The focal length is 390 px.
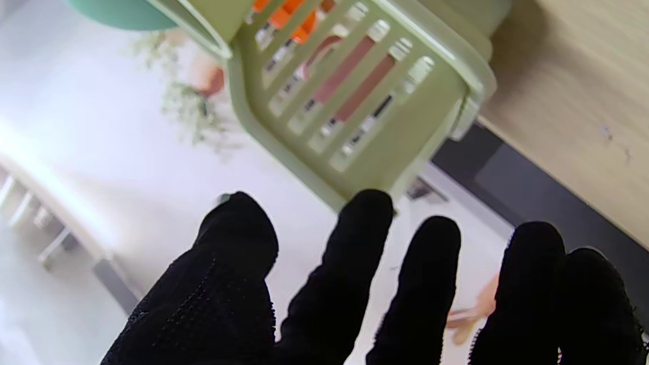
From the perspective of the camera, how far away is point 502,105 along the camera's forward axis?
0.459 metres

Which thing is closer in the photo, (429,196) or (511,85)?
(511,85)

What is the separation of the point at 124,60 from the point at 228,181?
343mm

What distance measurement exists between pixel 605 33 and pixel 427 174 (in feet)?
1.615

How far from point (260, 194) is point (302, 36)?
0.582 m

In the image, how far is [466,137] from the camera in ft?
2.242

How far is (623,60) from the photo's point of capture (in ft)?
0.761

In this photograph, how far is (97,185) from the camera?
922 millimetres

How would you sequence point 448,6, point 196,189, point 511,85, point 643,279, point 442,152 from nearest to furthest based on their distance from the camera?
point 448,6 → point 511,85 → point 643,279 → point 442,152 → point 196,189

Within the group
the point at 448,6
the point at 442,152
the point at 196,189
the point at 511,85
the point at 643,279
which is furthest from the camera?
the point at 196,189

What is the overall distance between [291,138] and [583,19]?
199mm

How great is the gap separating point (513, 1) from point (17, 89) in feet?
3.524

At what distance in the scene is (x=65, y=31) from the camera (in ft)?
3.068

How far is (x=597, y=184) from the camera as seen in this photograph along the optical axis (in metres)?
0.429

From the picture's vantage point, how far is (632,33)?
0.686 ft

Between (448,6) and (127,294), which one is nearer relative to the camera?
(448,6)

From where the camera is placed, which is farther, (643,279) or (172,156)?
(172,156)

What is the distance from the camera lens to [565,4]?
0.771ft

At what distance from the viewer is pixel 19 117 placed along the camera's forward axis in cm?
95.6

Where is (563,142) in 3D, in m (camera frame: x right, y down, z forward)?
(0.259, -0.044, 0.404)

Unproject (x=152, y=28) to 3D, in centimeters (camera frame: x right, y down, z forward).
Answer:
(-13.6, -12.3, 33.6)

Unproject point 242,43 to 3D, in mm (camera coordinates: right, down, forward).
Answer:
(-56, -97, 289)

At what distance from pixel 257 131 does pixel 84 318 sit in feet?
2.784
